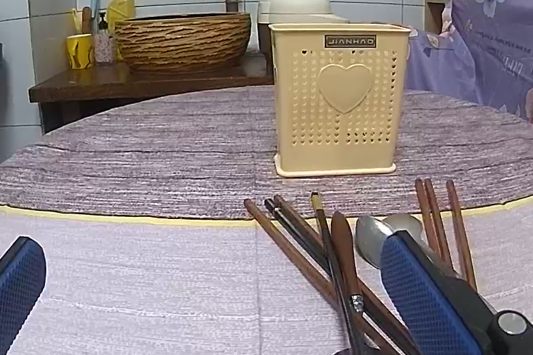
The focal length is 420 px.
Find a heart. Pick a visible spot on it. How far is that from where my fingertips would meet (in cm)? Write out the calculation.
Where the fingertips would meet: pixel (211, 227), depth ≈ 13.1 cm
Heart: pixel (338, 101), depth ≈ 40.2 cm
Forward = object depth − fingertip depth = 40.2 − 13.1 = 27.1 cm
Right of the fingertips ≈ 12.6 cm
Down from the fingertips ≈ -5.2 cm
Distance = √(forward² + right² + down²) = √(27.1² + 12.6² + (-5.2)²) = 30.3 cm
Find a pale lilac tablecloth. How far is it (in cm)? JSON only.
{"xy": [144, 343], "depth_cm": 21.4}
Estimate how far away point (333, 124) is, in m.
0.41
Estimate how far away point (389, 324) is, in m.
0.21
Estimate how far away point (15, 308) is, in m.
0.08
